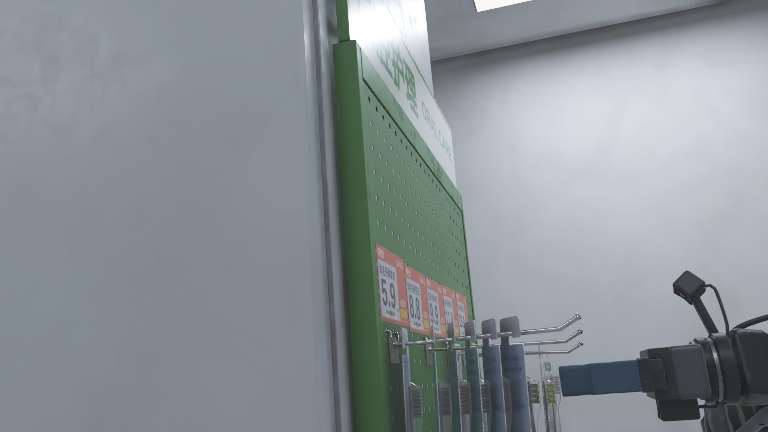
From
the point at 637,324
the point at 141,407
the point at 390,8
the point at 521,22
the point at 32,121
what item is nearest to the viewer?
the point at 141,407

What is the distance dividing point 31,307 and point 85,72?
0.742 feet

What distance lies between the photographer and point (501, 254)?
313.8 cm

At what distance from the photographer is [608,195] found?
3061mm

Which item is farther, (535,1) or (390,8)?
(535,1)

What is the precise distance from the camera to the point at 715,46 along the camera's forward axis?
121.02 inches

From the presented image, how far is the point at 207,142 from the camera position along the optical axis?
58.1cm

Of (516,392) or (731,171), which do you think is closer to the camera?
(516,392)

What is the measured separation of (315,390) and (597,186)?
279.5 cm

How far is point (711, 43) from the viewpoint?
3.082 metres

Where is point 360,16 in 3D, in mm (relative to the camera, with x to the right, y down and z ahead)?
(-24, -205, 680)

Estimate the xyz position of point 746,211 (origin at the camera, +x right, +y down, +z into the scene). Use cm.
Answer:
(157.7, -2.0, 288.3)

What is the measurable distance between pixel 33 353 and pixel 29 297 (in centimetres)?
5.1

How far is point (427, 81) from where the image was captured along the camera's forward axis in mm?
1199

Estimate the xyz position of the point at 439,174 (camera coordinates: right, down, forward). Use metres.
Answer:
(0.082, -0.062, 0.984)

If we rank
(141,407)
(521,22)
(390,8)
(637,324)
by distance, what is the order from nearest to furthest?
(141,407) < (390,8) < (637,324) < (521,22)

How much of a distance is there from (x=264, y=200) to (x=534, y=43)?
3022mm

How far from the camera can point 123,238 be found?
0.584 metres

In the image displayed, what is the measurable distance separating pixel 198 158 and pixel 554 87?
9.525ft

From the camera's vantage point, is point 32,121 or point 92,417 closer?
point 92,417

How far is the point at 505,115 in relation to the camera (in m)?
3.283

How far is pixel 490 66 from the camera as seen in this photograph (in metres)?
3.362

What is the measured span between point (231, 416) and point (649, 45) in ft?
10.290
